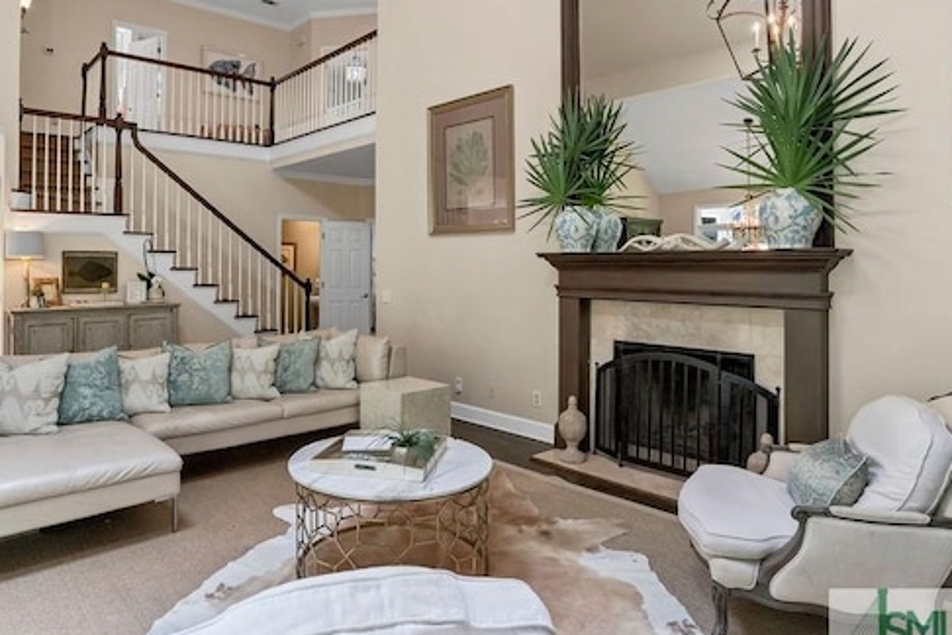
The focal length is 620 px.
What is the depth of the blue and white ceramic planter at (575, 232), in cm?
420.3
